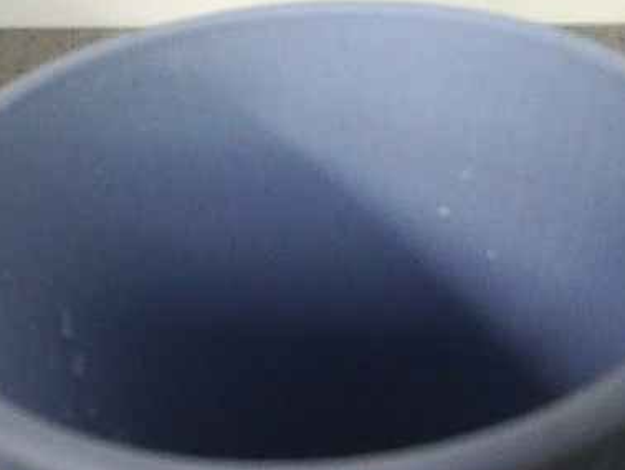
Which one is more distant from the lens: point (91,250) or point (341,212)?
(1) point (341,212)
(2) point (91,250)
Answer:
(1) point (341,212)
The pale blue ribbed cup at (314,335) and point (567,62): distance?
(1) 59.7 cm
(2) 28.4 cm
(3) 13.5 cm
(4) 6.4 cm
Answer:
(4) 6.4 cm
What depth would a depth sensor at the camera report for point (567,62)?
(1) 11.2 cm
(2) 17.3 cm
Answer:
(1) 11.2 cm
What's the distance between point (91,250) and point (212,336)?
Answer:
2.9 cm
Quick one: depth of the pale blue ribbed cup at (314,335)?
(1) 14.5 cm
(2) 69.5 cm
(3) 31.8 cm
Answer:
(1) 14.5 cm
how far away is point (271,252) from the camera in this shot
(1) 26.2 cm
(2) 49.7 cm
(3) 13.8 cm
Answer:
(3) 13.8 cm
